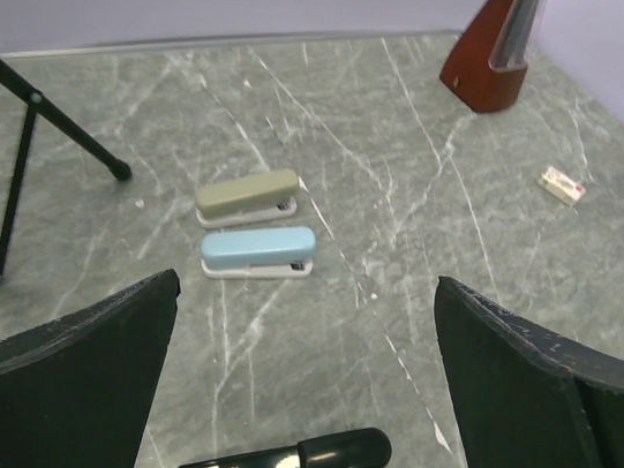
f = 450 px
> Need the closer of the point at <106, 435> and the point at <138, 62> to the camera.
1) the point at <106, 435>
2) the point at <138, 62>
1
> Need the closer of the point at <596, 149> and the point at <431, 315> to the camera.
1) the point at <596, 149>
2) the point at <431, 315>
2
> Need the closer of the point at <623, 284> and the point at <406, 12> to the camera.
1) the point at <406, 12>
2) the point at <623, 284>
2
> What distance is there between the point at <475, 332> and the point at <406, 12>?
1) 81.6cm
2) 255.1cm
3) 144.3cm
1
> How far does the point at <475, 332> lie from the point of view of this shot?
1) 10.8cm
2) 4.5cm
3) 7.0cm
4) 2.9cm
1
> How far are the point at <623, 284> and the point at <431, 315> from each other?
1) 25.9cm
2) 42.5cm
1
